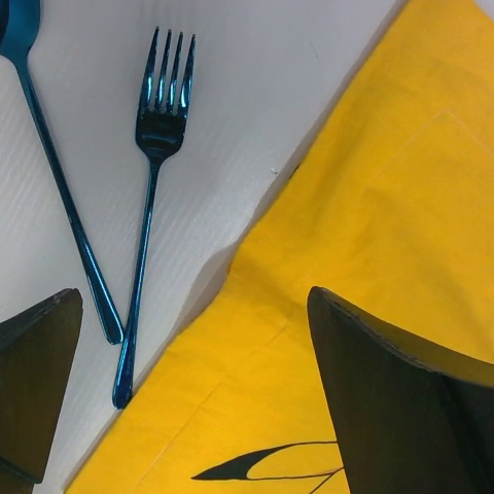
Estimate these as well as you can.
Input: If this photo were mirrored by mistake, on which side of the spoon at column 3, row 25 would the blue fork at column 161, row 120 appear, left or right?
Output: Left
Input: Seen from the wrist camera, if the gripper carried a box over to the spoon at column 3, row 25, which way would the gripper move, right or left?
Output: Left
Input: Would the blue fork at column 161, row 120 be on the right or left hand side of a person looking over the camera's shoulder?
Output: Left
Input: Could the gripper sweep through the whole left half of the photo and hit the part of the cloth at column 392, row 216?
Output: No
